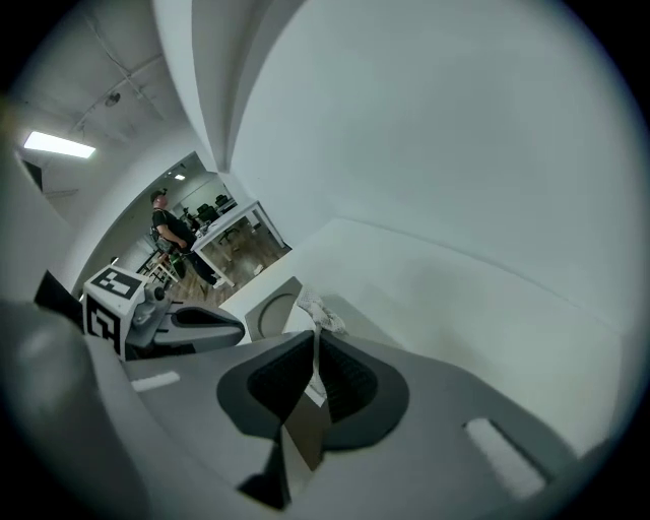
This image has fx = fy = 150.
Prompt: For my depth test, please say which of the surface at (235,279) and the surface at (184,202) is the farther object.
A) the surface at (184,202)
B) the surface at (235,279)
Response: A

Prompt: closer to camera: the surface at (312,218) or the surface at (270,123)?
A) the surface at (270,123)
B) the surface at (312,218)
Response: A

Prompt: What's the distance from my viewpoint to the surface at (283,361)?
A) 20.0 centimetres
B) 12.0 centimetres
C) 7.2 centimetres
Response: C

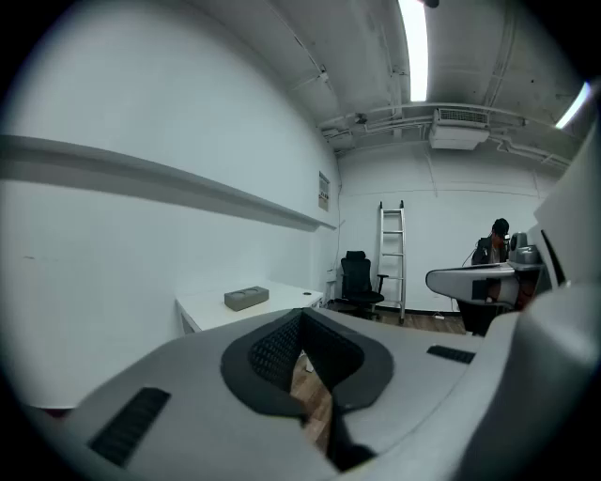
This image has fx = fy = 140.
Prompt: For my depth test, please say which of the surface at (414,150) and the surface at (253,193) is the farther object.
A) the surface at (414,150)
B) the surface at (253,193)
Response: A

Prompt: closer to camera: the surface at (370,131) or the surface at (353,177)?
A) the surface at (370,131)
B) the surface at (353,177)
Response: A

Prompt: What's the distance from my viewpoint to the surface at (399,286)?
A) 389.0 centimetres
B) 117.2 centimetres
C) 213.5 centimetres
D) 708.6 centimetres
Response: C

